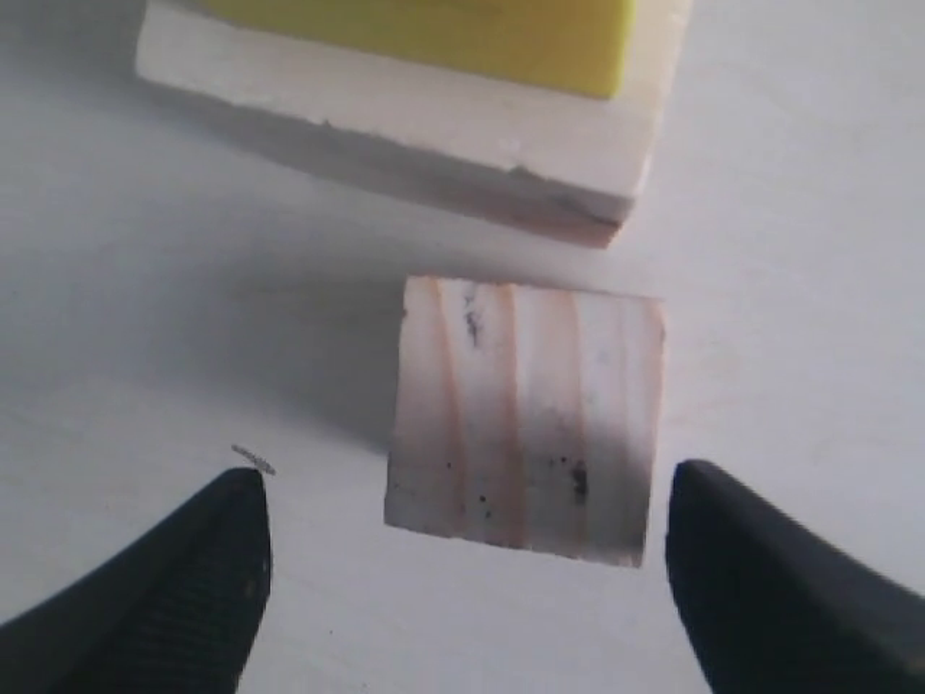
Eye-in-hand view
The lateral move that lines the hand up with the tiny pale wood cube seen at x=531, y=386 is 1.2 centimetres right.
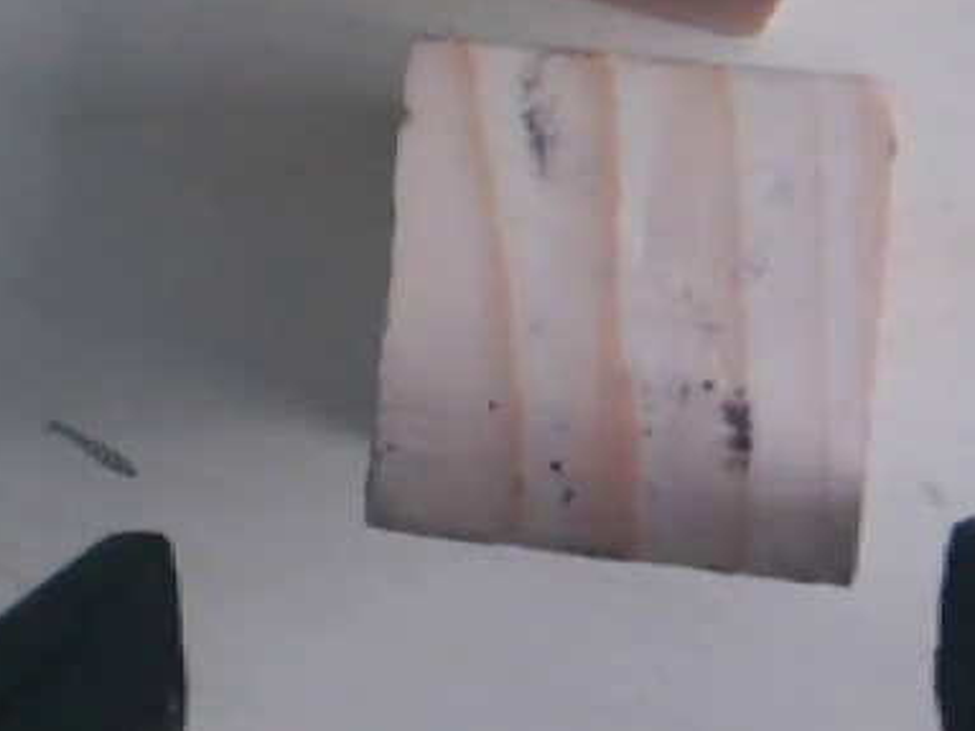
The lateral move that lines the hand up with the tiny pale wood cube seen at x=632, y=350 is 0.7 centimetres right.
